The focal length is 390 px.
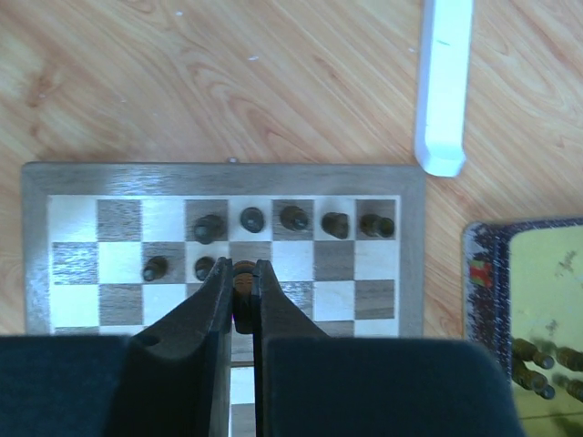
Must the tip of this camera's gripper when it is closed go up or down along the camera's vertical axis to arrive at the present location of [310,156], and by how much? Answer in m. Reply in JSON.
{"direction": "up", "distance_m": 0.067}

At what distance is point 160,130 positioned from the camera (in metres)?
0.29

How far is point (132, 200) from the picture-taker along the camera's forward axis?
0.27m

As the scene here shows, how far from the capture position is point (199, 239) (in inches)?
10.52

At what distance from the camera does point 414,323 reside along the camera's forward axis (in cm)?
30.1

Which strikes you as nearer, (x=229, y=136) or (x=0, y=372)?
(x=0, y=372)

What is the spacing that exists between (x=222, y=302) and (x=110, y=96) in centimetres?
24.8

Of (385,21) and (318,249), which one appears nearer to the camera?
(318,249)

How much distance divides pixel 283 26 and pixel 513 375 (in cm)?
33.4

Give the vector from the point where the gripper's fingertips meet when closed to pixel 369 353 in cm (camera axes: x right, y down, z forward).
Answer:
(2.4, -0.7, -11.5)

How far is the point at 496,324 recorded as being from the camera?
0.954ft

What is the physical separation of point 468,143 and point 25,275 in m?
0.35

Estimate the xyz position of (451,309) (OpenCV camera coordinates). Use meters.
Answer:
(0.131, 0.075, 0.334)

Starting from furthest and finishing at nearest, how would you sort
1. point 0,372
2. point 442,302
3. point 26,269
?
point 442,302, point 26,269, point 0,372

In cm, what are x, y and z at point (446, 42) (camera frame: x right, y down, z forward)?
(11.5, -13.2, 29.9)

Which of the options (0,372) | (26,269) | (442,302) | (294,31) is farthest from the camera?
(442,302)

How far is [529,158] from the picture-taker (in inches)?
13.23

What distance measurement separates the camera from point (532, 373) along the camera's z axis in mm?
313

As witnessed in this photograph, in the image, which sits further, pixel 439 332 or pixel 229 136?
pixel 439 332

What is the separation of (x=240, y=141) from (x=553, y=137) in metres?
0.26

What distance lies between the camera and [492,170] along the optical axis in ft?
1.09

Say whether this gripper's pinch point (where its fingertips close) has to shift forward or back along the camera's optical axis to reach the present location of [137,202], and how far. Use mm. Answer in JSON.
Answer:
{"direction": "forward", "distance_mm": 119}

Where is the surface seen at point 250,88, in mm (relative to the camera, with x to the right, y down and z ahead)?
(-31, -100, 299)

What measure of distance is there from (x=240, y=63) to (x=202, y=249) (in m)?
0.14

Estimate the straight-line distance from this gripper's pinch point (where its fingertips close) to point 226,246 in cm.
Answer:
13.3

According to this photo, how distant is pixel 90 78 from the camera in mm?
281

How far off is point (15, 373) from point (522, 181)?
14.78 inches
